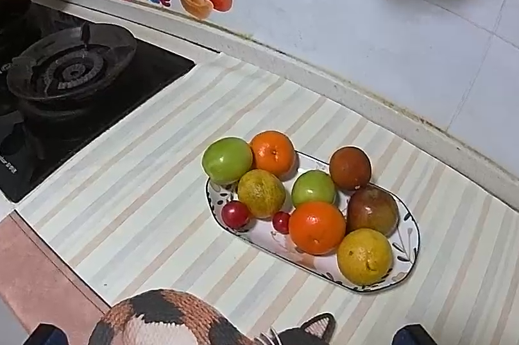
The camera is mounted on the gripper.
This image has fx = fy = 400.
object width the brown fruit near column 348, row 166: 5 cm.
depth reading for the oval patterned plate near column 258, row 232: 47 cm.
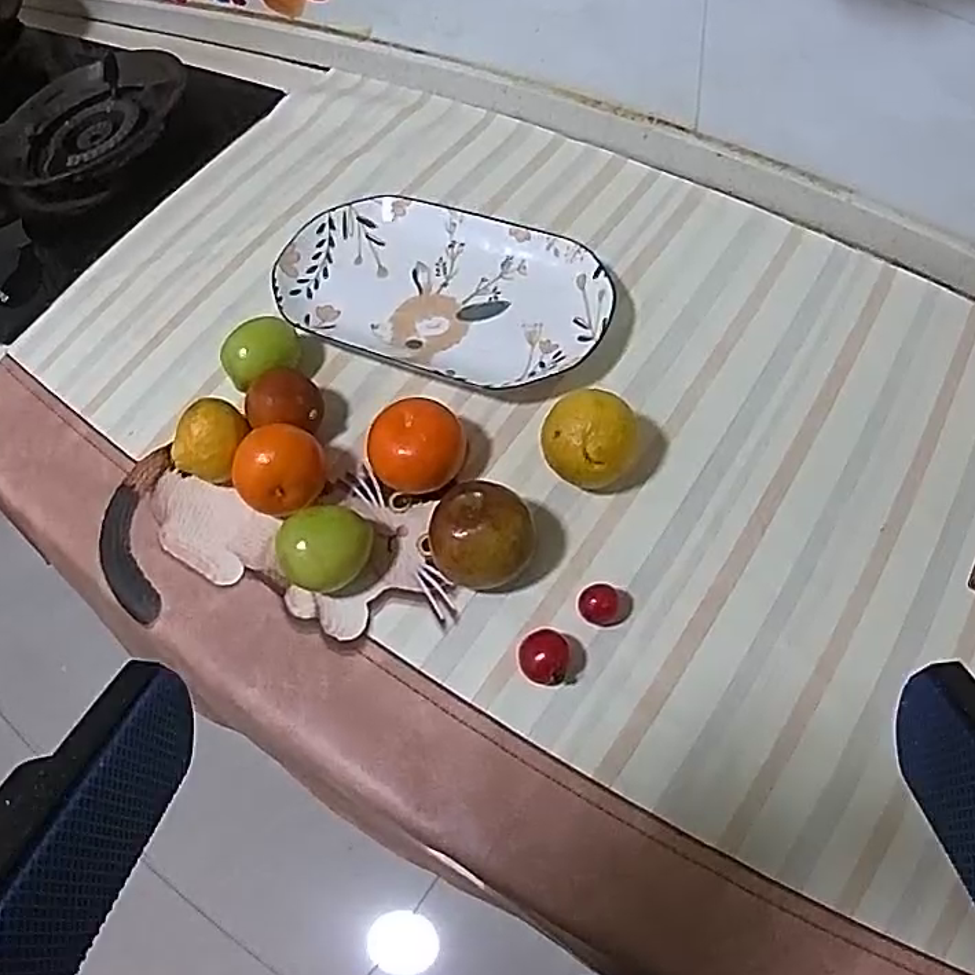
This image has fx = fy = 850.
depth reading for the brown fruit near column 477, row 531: 49 cm.
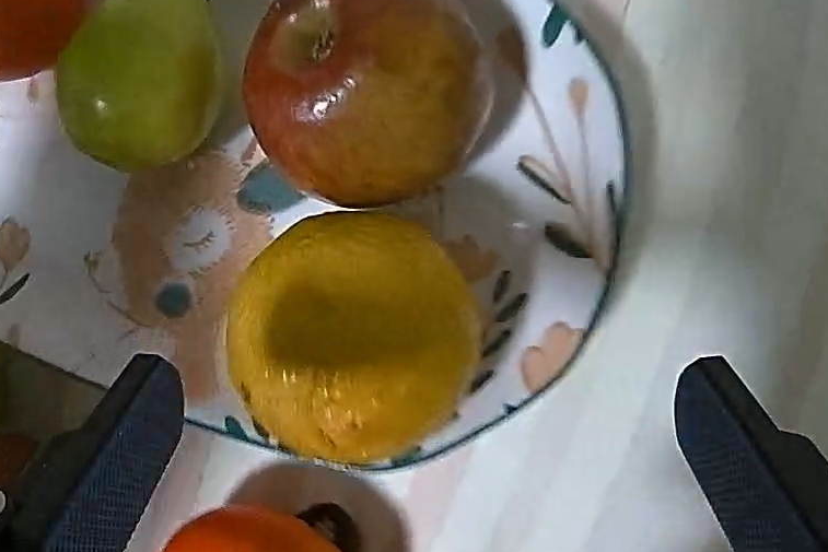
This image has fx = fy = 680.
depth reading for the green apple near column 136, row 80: 18 cm.
